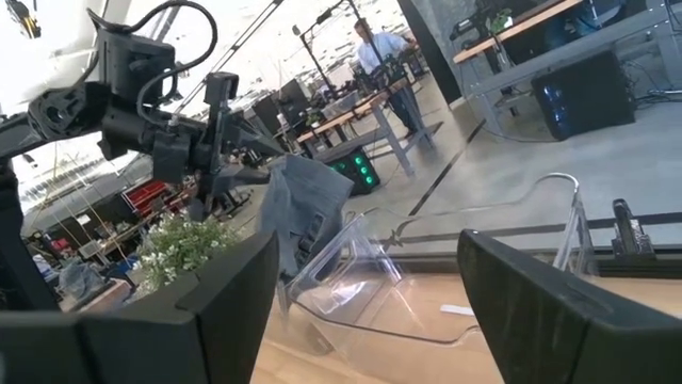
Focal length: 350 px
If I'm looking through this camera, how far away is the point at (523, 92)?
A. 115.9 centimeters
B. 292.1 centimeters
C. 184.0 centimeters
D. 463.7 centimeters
B.
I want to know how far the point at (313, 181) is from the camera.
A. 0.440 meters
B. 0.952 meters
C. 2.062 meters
A.
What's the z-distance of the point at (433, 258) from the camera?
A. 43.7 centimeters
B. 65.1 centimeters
A.
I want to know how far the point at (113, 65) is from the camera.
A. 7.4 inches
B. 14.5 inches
B.
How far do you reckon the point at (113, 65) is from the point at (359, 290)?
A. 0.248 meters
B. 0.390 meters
B.
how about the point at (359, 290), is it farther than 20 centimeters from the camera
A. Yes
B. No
A.
